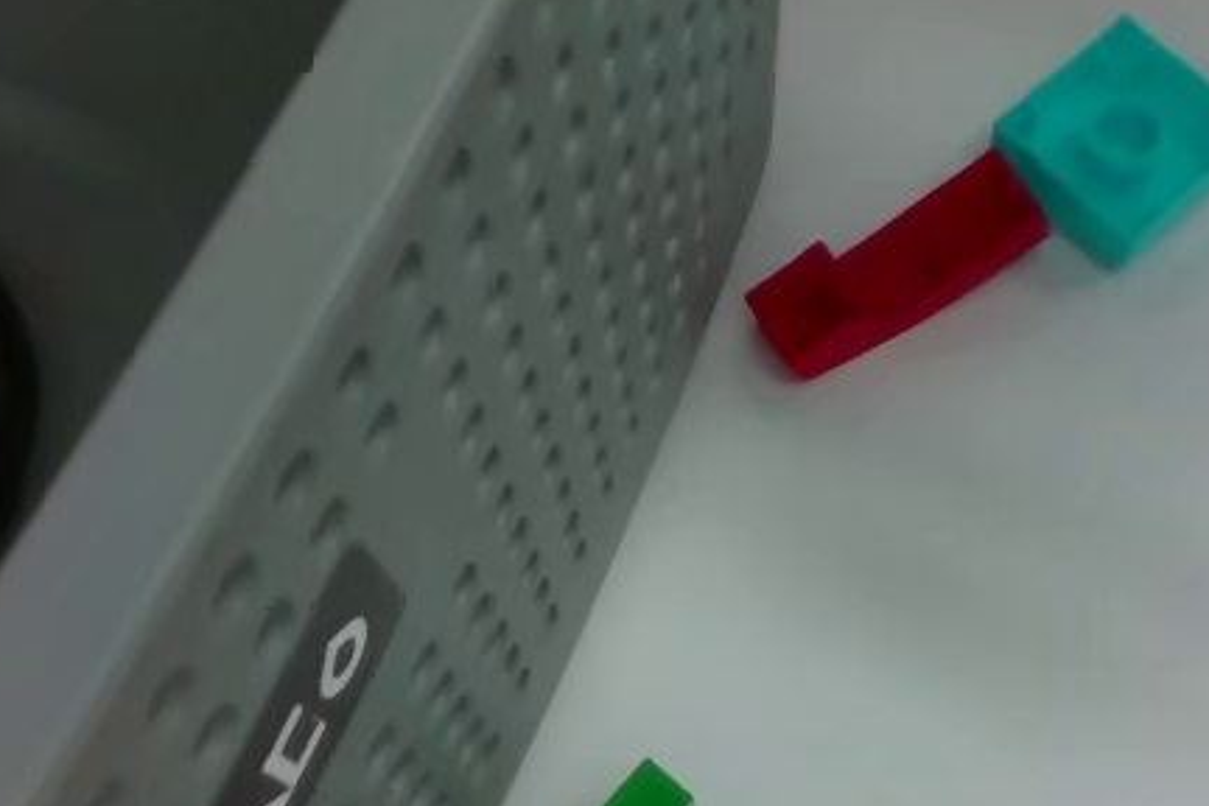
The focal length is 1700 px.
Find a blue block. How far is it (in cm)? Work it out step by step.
Position in the image: (1129, 132)
Edge pixels: (1046, 208), (1200, 73)
Size in the image = √((1200 - 1046)² + (208 - 73)²) = 205 px
Physical size ≈ 3.4 cm
Depth = focal length · physical size / size in the image = 1700 · 3.4 / 205 = 28.2 cm
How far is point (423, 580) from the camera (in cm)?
17.8
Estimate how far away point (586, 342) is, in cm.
20.4
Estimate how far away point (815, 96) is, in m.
0.30
